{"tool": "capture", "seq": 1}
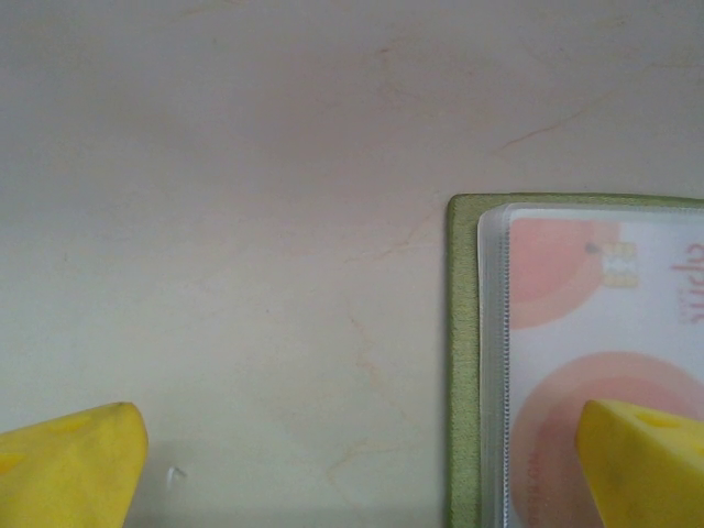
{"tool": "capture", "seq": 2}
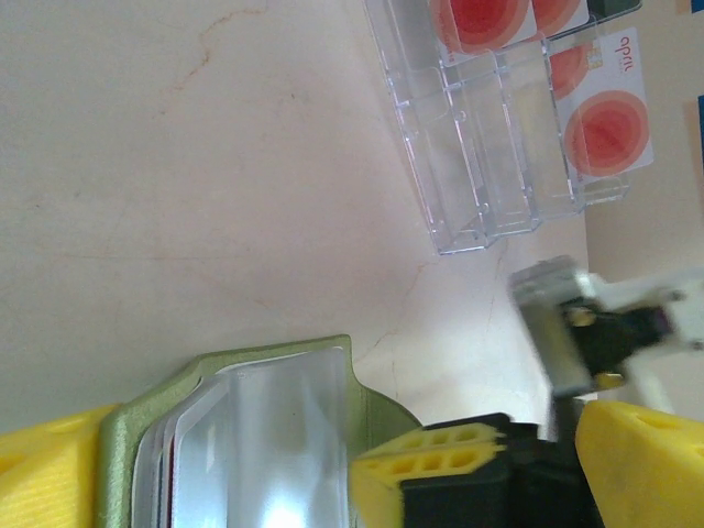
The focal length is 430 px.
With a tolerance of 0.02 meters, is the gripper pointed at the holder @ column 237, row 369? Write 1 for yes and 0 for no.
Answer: 0
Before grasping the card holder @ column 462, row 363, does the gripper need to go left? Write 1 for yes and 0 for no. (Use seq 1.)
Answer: 0
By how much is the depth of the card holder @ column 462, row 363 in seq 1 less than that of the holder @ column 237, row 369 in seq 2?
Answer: 0.05 meters
